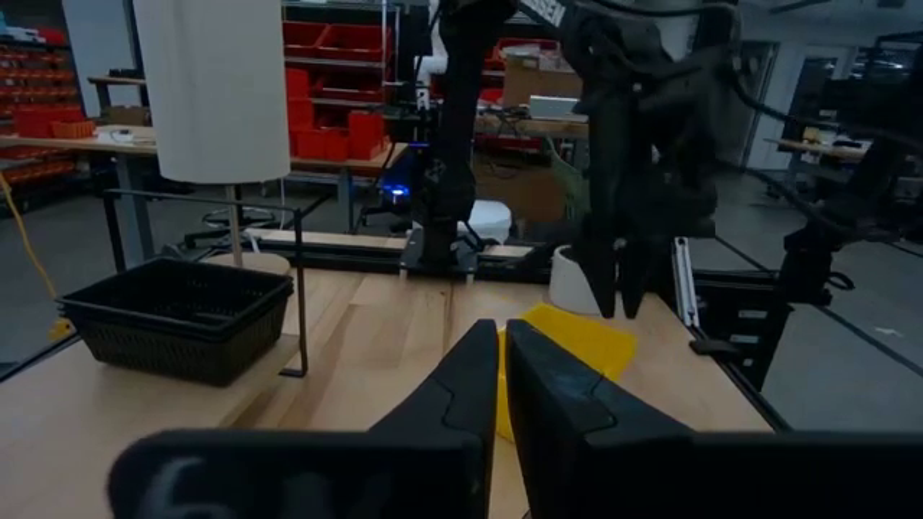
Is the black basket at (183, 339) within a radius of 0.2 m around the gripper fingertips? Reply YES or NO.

NO

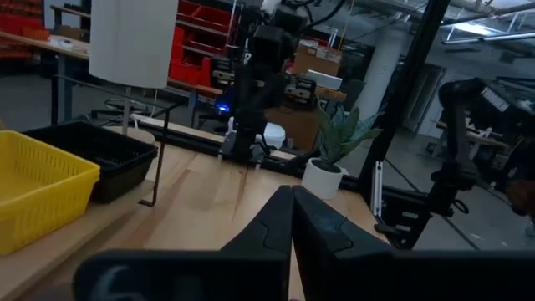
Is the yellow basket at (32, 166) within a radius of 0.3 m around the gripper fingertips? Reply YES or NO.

NO

